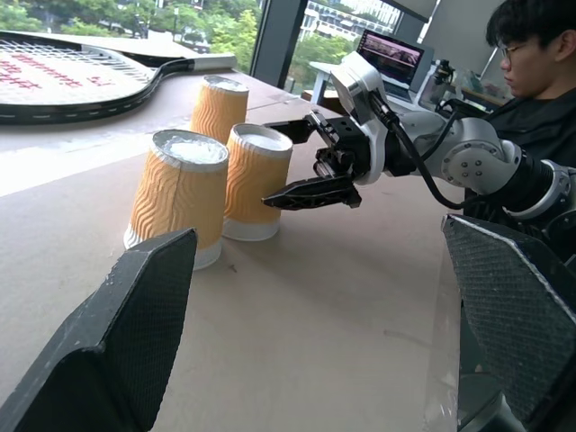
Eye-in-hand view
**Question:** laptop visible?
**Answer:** yes

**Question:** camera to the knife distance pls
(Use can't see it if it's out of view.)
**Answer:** can't see it

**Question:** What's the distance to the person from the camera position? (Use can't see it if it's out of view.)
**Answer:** 879 millimeters

